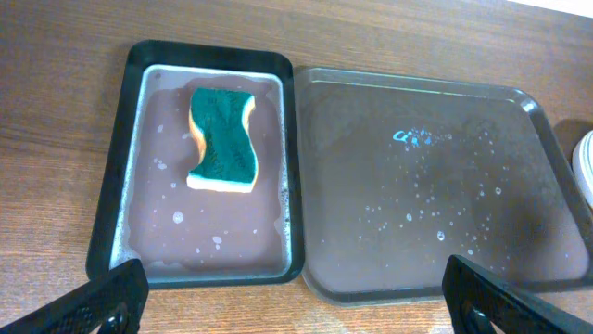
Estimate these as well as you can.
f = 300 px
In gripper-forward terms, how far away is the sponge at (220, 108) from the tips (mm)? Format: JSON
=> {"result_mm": 259}
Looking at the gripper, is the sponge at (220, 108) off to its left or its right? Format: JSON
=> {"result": "left"}
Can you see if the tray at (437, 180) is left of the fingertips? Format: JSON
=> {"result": false}
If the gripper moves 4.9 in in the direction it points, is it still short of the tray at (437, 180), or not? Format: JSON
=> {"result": true}
